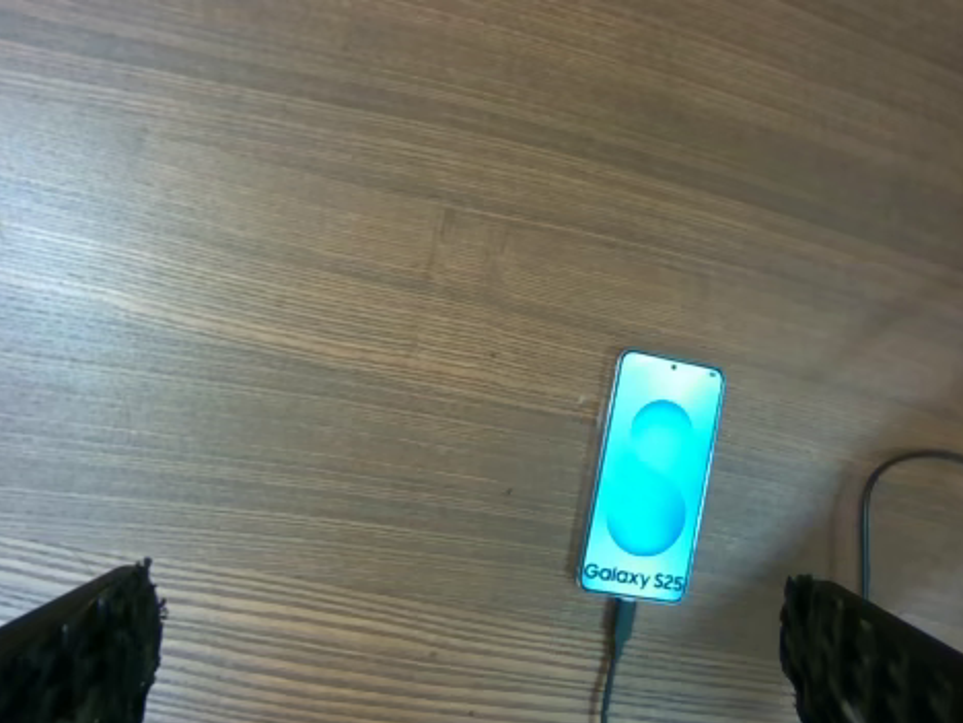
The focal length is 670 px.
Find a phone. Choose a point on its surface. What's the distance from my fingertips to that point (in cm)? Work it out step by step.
Where the fingertips would meet: pixel (478, 609), depth ≈ 9.5 cm
Phone: pixel (663, 408), depth ≈ 40.2 cm
Forward = object depth - fingertip depth = 40.2 - 9.5 = 30.7 cm
Right of the fingertips ≈ 10.9 cm
Down from the fingertips ≈ -1.2 cm
Total distance = √(forward² + right² + down²) = √(30.7² + 10.9² + (-1.2)²) = 32.6 cm
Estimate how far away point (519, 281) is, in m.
0.393
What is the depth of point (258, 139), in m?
0.364
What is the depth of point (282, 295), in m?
0.366
